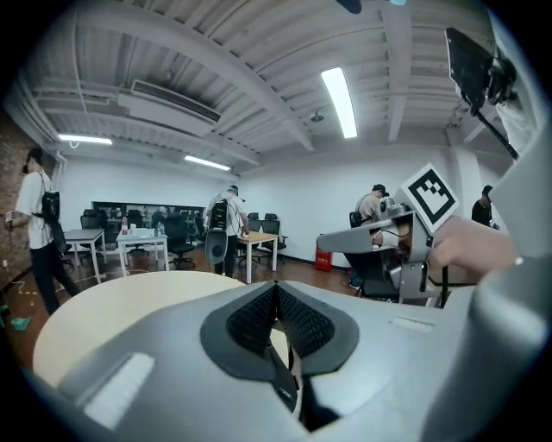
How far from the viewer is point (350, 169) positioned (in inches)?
95.99

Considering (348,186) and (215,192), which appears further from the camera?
(215,192)

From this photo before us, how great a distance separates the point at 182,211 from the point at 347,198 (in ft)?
15.941

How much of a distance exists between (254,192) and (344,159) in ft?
8.832

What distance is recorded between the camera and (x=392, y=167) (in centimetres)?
194.8

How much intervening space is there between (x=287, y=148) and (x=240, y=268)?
126.10 inches

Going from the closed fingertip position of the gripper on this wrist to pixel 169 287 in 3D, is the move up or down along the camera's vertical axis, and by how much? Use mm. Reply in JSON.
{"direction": "down", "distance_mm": 329}

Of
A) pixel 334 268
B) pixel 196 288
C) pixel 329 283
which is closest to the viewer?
pixel 196 288

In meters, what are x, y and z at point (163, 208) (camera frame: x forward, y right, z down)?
(3.333, -3.539, -0.294)

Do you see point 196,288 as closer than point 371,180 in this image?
Yes

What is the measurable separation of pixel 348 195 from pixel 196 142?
4006mm

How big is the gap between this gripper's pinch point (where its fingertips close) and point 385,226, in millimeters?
126

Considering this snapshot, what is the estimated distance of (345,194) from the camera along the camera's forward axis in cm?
255.0

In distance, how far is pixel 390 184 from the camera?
78.94 inches

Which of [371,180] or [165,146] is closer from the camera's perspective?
[371,180]

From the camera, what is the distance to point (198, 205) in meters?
4.256

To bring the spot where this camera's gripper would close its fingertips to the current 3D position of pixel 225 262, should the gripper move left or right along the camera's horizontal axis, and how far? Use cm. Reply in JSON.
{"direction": "left", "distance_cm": 75.6}

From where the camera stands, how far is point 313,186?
9.707 ft

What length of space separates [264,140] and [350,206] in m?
2.567

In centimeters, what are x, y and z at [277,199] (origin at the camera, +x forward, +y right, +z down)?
(356.5, 3.6, -49.9)

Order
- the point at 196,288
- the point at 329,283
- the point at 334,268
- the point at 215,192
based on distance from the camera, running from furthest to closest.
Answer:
1. the point at 215,192
2. the point at 334,268
3. the point at 329,283
4. the point at 196,288

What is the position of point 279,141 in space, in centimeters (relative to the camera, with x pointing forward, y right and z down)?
(300.2, 9.8, -193.9)

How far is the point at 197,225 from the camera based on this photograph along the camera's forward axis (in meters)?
3.725

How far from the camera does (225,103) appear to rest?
5.497 ft

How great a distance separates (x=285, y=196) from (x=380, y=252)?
3.356 metres

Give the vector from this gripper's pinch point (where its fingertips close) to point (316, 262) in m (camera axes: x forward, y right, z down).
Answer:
(2.610, 0.880, 0.946)

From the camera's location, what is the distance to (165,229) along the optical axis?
223.3 centimetres
